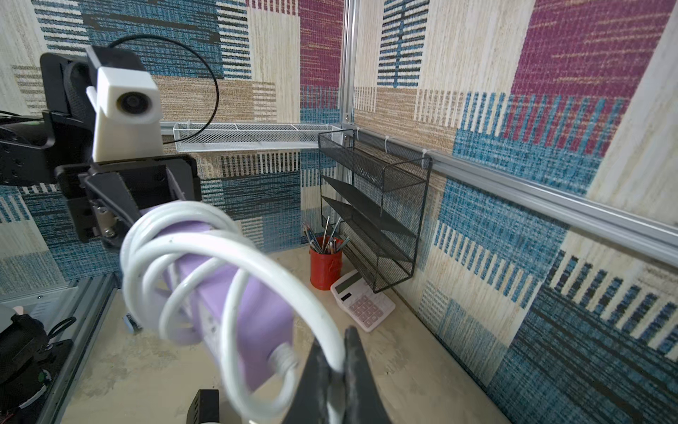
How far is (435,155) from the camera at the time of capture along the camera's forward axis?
0.479 m

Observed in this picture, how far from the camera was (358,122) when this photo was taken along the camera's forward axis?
770mm

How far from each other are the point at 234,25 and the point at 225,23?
2.0 centimetres

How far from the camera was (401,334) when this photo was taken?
1.883 feet

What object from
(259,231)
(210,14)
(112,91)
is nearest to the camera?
(112,91)

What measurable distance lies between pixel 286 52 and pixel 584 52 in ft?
2.080

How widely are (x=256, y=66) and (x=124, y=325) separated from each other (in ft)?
2.255

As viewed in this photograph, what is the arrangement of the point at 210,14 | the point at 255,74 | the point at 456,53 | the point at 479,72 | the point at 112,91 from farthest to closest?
the point at 255,74 > the point at 210,14 > the point at 456,53 > the point at 479,72 > the point at 112,91

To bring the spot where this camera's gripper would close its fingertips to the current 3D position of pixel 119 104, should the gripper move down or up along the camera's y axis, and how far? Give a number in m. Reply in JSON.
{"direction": "up", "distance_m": 0.126}

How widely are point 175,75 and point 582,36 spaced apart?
0.769 metres

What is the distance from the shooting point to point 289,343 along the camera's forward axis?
138mm

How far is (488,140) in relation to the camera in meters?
0.418

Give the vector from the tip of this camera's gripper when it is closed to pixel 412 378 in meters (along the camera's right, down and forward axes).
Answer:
(0.157, 0.271, 0.391)

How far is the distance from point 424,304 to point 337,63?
70.6 centimetres

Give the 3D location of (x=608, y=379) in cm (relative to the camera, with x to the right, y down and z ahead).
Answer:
(37.3, 21.6, 32.5)

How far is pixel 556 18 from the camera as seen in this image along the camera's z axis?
1.014 ft

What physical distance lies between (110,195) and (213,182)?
1.890 feet

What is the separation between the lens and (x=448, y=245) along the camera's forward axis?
532mm

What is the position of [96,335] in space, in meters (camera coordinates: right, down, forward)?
(-0.538, 0.264, 0.535)

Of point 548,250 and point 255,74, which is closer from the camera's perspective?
point 548,250

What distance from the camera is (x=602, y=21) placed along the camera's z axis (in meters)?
0.275

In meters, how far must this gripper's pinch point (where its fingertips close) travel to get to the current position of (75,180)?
0.250

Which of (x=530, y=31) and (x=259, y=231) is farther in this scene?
(x=259, y=231)

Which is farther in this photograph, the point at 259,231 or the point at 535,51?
the point at 259,231

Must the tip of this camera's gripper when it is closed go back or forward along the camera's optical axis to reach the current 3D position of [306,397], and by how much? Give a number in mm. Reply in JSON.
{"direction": "back", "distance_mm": 32}

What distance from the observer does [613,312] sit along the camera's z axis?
31.2 centimetres

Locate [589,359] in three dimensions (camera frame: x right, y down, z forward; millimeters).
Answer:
(364, 200, 341)
